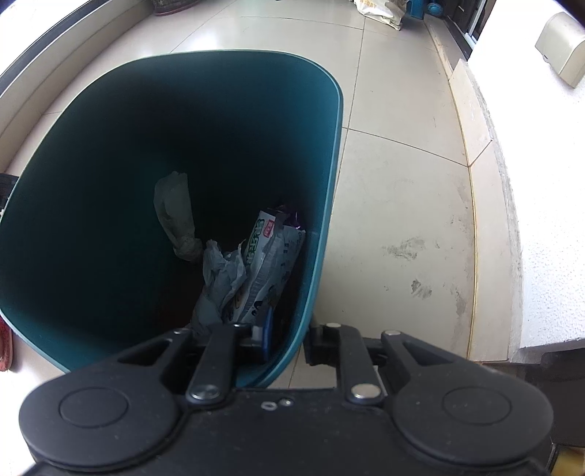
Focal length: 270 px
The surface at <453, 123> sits 52 centimeters from the camera.
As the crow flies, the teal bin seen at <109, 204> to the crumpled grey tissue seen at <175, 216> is 8 centimeters.
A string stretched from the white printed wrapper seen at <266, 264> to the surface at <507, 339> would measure 33 centimeters.
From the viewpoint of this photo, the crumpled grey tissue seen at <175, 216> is 28 centimeters away.
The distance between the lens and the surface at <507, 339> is 26 centimeters.
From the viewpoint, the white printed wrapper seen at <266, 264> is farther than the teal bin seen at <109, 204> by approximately 8 centimeters.
